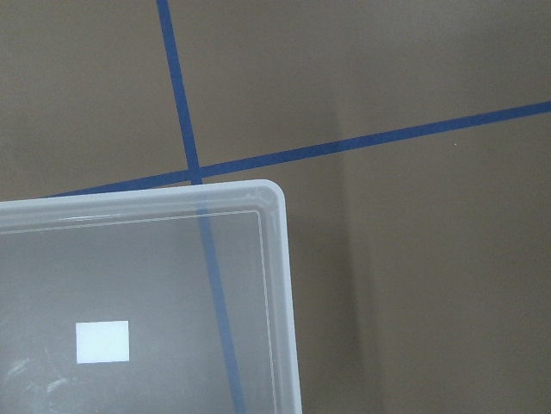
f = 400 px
### Depth reading at point 134,389?
13.6 inches

### Depth reading at point 7,22?
14.0 inches

### Depth reading at point 322,243?
14.2 inches

### Depth reading at point 543,382?
14.4 inches

